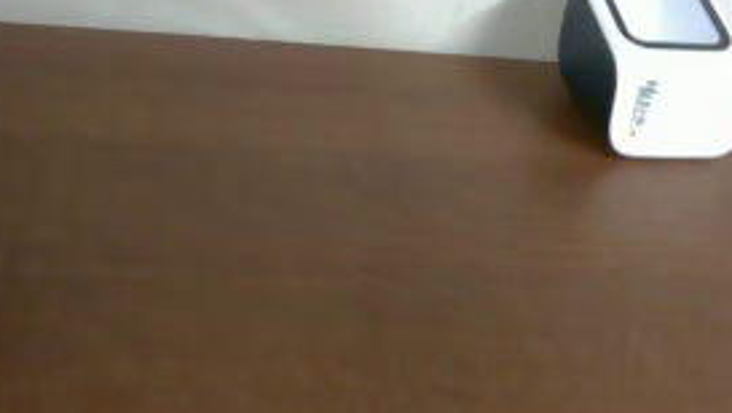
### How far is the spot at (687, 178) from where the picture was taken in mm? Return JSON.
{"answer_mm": 528}

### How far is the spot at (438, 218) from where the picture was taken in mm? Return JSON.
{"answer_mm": 458}

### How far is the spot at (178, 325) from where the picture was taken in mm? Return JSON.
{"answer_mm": 367}

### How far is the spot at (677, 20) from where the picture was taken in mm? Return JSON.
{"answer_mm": 540}

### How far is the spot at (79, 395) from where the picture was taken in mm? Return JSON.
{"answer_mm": 328}

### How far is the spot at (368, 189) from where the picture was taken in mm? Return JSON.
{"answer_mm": 475}

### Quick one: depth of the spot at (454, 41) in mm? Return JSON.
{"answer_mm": 639}

